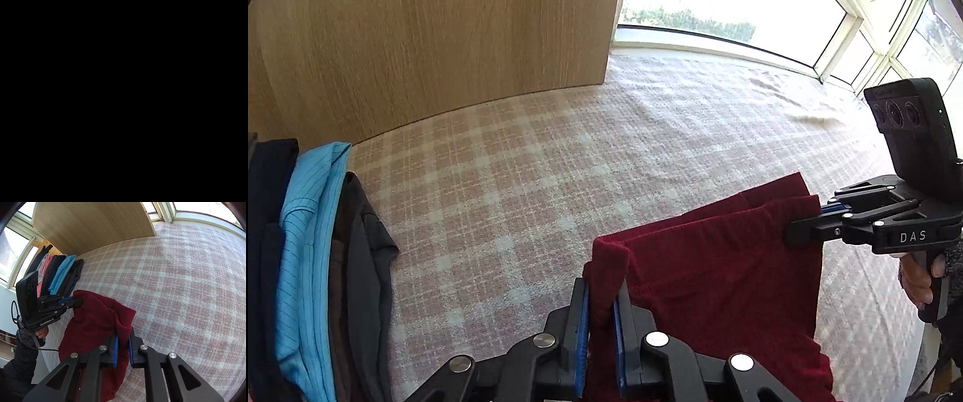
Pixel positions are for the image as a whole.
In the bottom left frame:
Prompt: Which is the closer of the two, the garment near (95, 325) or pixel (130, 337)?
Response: pixel (130, 337)

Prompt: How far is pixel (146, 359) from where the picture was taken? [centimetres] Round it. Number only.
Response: 6

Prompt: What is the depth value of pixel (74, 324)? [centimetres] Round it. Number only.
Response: 21

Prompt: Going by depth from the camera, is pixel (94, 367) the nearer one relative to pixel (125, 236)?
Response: yes

